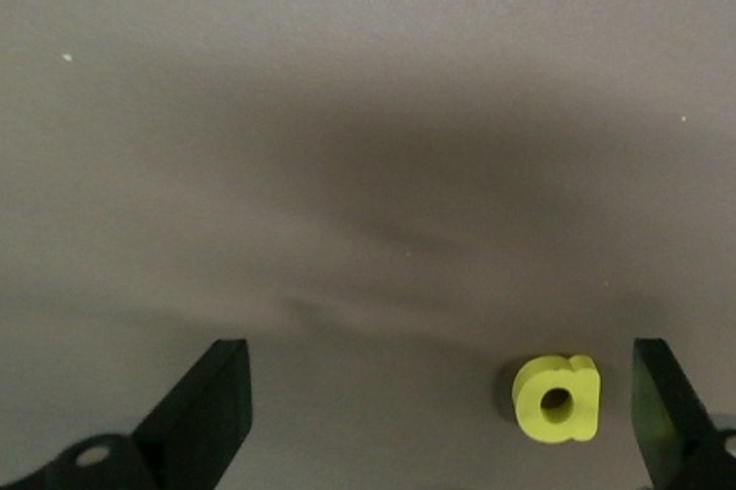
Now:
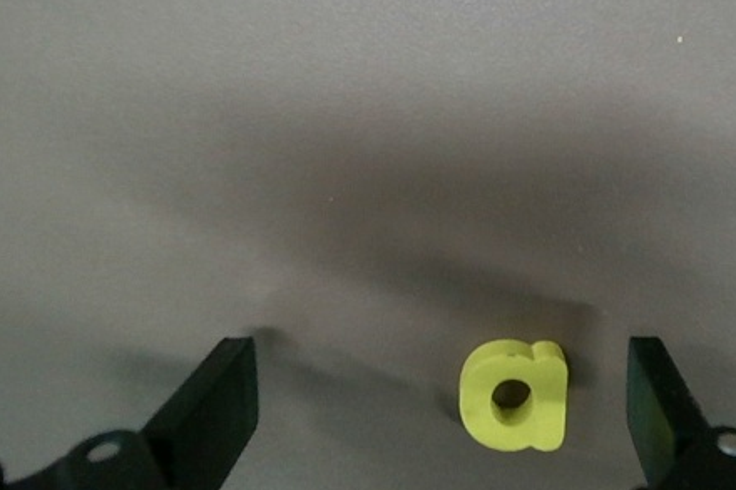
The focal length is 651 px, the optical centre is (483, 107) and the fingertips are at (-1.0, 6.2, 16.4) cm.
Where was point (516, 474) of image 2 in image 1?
[561, 459]
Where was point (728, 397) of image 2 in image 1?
[735, 399]
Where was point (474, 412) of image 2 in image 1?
[527, 414]
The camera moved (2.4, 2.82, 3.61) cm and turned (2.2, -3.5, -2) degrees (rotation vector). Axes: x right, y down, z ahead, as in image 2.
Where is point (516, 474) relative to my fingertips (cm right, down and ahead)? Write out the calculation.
Match in image 1: (561, 459)
Lens distortion: small
Without the rotation = (561, 459) rotated by (-2.2, 3.5, 2) degrees = (591, 499)
Parallax in x = 591 - 516 = 75 px
Pixels from centre = 591 - 483 = 108 px
Depth = (focal length * move right - pixels from centre * move ahead) / parallax = (651 * 2.4 - 108 * 3.61) / 75 = (1562.4 - 389.88) / 75 = 1172.52 / 75 = 15.6 cm
Right of the camera = (x - centre x) * depth / focal length = (516 - 483) * 15.6 / 651 = 0.8 cm
Down from the camera = (y - centre y) * depth / focal length = (474 - 107) * 15.6 / 651 = 8.8 cm
Offset = (right, down, depth) - fingertips = (0.8, 8.8, 15.6) - (-1.0, 6.2, 16.4) = (1.8, 2.6, -0.8) cm
Would closing now pinch that exact spot? no
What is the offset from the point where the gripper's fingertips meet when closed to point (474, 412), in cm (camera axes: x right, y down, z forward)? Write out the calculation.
Match in image 1: (527, 414)
Lens distortion: small
Without the rotation = (527, 414) rotated by (-2.2, 3.5, 2) degrees = (557, 449)
Parallax in x = 557 - 474 = 83 px
Pixels from centre = 557 - 483 = 74 px
Depth = (focal length * move right - pixels from centre * move ahead) / parallax = (651 * 2.4 - 74 * 3.61) / 83 = (1562.4 - 267.14) / 83 = 1295.26 / 83 = 15.6 cm
Right of the camera = (x - centre x) * depth / focal length = (474 - 483) * 15.6 / 651 = -0.2 cm
Down from the camera = (y - centre y) * depth / focal length = (412 - 107) * 15.6 / 651 = 7.3 cm
Offset = (right, down, depth) - fingertips = (-0.2, 7.3, 15.6) - (-1.0, 6.2, 16.4) = (0.8, 1.1, -0.8) cm
Would closing now pinch that exact spot? maybe
